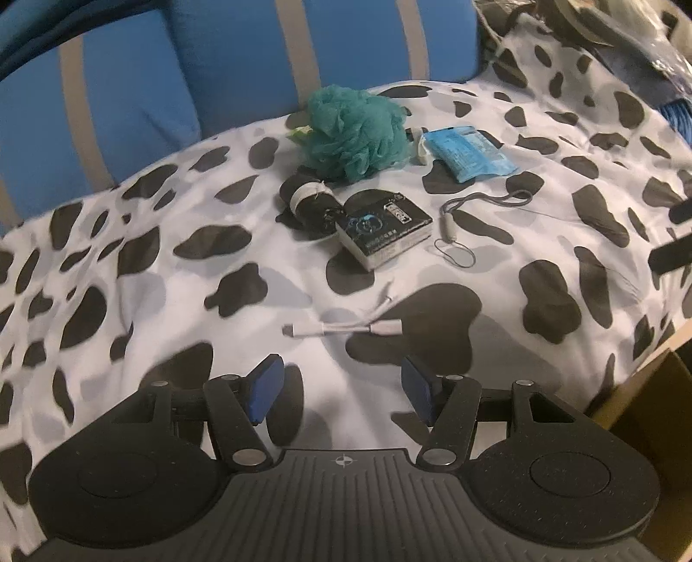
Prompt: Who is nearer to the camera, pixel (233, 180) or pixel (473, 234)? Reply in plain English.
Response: Pretty sure it's pixel (473, 234).

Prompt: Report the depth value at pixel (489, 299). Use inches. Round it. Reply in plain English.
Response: Maybe 9 inches.

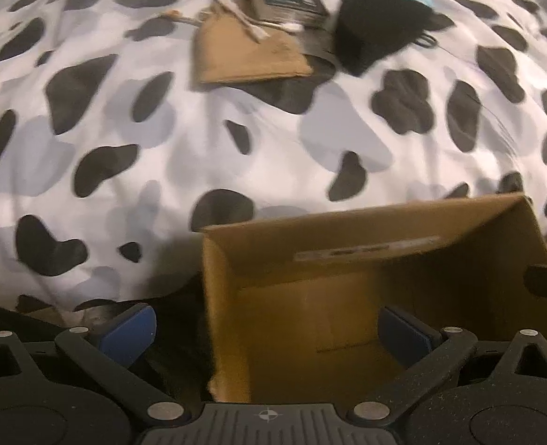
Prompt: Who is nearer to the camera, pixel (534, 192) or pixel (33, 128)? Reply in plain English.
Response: Pretty sure it's pixel (33, 128).

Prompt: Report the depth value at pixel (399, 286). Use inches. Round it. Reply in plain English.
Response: Maybe 14 inches.

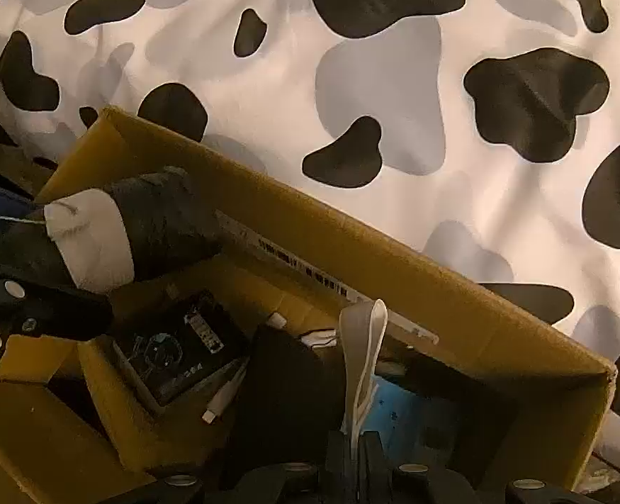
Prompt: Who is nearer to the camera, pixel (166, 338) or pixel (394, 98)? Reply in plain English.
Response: Pretty sure it's pixel (394, 98).

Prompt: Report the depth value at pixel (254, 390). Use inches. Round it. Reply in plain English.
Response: Maybe 12 inches.

